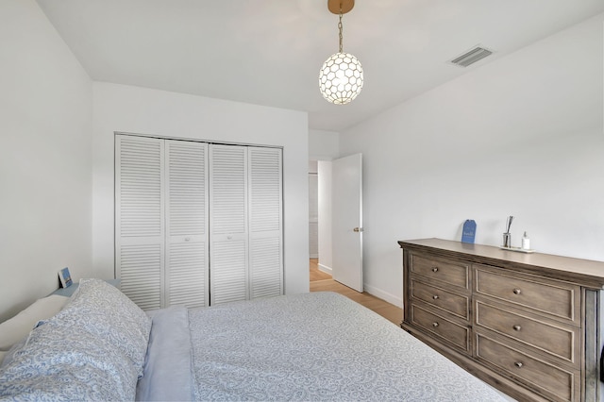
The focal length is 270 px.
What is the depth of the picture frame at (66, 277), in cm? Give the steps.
Edges: (61, 268), (67, 287)
Real size ≈ 14.1 cm
Apparent size = √((67 - 61)² + (287 - 268)²) = 20 px
Distance = focal length · real size / apparent size = 270 · 14.1 / 20 = 190.3 cm
